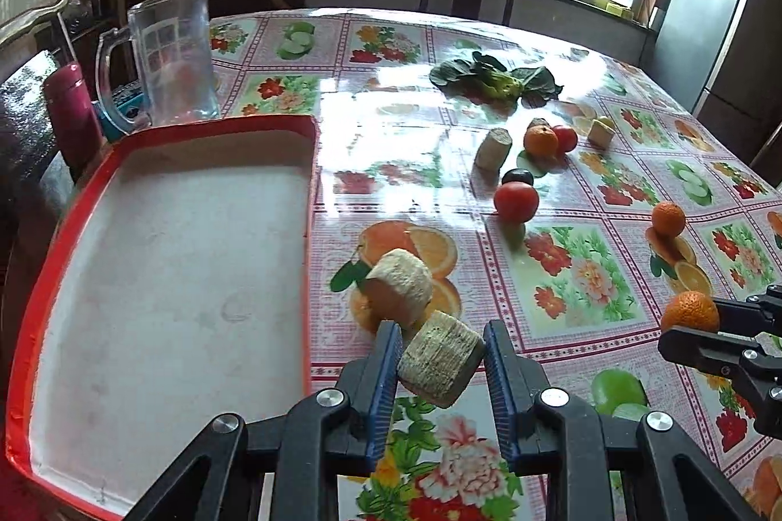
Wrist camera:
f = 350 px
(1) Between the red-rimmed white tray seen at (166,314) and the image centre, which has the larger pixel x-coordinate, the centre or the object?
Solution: the centre
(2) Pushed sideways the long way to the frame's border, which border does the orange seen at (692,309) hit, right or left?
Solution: left
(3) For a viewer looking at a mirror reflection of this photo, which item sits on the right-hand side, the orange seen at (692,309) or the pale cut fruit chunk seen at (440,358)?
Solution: the pale cut fruit chunk
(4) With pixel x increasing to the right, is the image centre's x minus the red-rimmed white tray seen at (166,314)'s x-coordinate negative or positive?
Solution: positive
